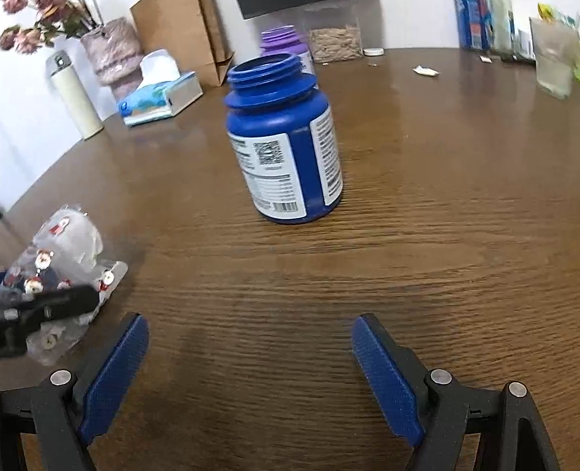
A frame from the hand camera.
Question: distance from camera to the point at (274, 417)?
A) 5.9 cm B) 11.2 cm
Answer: B)

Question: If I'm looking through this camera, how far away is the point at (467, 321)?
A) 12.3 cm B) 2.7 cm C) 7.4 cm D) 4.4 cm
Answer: A)

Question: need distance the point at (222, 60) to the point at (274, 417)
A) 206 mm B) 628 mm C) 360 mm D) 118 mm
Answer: B)

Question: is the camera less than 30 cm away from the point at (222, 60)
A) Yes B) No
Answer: B)

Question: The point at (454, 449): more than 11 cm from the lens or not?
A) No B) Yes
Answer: A)

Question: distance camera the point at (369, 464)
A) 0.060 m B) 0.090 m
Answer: B)

